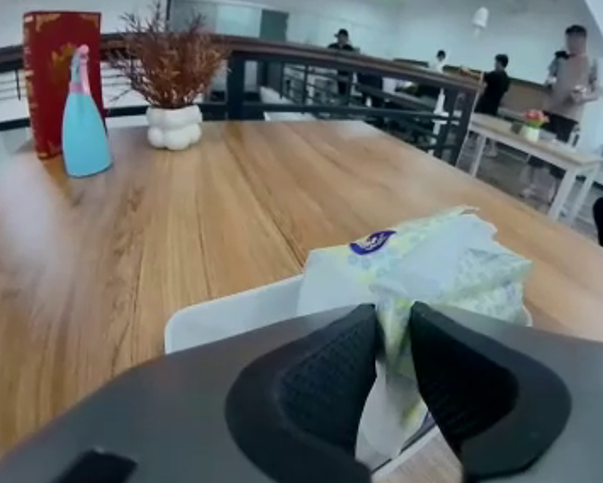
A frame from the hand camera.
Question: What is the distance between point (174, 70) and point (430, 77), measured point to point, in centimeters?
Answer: The vector from point (174, 70) to point (430, 77) has a length of 113.8 cm.

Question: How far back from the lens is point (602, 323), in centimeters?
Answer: The camera sees point (602, 323) at a depth of 17.5 cm.

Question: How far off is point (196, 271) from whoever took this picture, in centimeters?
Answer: From the lens, point (196, 271) is about 27.5 cm away.

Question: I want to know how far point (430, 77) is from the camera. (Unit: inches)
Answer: The camera is separated from point (430, 77) by 38.1 in.

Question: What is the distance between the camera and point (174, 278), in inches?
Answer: From the viewpoint of this photo, point (174, 278) is 10.5 in away.

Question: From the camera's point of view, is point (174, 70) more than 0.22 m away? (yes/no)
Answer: yes

